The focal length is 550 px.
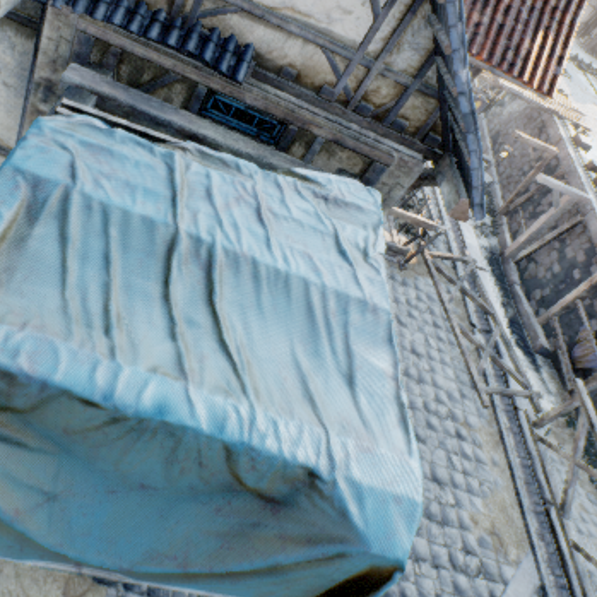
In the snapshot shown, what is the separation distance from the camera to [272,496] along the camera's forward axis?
3.43 metres

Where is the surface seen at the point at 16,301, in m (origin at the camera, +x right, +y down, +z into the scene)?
(-1.64, 0.01, 3.07)

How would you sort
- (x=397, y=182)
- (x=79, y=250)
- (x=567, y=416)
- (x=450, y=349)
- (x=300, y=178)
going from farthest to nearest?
(x=567, y=416) > (x=450, y=349) > (x=397, y=182) > (x=300, y=178) > (x=79, y=250)

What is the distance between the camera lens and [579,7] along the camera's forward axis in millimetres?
9865

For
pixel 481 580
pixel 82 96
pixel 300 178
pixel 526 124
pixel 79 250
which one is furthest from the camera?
pixel 526 124

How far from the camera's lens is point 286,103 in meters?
5.26

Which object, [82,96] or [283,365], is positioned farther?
[82,96]

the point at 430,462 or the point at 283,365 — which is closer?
the point at 283,365

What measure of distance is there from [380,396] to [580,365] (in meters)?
12.3

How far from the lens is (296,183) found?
4.95m

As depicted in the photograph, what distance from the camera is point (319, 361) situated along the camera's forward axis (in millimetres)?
3996

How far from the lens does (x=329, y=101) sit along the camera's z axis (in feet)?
17.7

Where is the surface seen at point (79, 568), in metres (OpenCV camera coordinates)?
(-1.51, 1.79, 3.95)

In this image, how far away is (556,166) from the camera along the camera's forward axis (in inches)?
786

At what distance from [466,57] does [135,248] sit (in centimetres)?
306

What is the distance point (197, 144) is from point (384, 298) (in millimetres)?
2052

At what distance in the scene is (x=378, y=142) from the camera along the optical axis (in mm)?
5636

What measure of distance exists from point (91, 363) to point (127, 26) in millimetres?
3359

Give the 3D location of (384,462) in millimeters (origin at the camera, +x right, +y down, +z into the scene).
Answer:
(489, 946, 3600)

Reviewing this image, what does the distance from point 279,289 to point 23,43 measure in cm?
393

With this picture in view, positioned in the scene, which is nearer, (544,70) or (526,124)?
(544,70)

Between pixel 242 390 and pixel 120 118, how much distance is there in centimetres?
257

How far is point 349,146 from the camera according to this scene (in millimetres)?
5502
